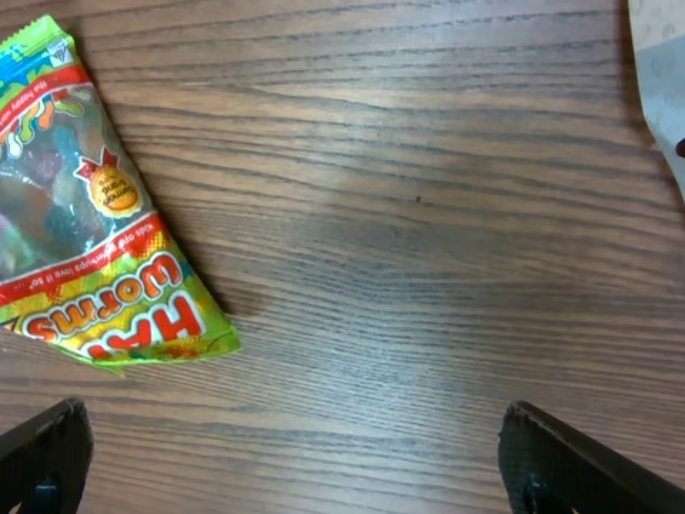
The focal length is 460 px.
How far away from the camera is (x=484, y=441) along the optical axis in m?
0.229

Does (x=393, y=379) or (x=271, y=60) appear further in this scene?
(x=393, y=379)

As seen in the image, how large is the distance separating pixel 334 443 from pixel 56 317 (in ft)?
0.495

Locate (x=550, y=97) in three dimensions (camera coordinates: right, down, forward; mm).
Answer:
(75, -58, 176)

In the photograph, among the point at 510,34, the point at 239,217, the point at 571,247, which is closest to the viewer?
the point at 510,34

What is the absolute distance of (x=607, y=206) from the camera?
0.185 m

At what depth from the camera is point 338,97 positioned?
0.189 meters

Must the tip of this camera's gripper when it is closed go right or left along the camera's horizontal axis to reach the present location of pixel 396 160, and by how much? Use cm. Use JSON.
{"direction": "right", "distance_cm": 3.2}

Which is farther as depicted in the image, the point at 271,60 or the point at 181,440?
the point at 181,440

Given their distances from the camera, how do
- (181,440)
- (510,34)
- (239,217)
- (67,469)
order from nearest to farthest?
1. (67,469)
2. (510,34)
3. (239,217)
4. (181,440)

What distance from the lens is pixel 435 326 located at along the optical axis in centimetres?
21.4

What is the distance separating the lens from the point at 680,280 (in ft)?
0.622

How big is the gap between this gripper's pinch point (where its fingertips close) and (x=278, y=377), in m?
0.149

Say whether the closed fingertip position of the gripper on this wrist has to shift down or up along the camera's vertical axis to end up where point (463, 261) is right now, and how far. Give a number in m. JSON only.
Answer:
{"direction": "up", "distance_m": 0.032}

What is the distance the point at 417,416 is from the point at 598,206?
0.403 feet

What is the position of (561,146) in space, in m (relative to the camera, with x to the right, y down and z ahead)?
(0.081, -0.041, 0.181)

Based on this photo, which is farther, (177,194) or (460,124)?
(177,194)

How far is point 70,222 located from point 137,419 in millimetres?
139

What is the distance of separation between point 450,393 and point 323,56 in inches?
6.30

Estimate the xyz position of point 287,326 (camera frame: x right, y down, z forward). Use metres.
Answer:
(-0.028, 0.034, 0.228)

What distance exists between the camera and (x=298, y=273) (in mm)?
218

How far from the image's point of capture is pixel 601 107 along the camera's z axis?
175 millimetres

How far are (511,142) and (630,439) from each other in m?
0.141

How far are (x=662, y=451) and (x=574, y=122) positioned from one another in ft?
0.485

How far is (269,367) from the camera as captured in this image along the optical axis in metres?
0.238

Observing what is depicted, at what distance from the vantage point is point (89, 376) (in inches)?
10.45

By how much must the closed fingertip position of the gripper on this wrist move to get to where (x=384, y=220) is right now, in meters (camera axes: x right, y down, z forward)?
(0.028, -0.050, 0.108)
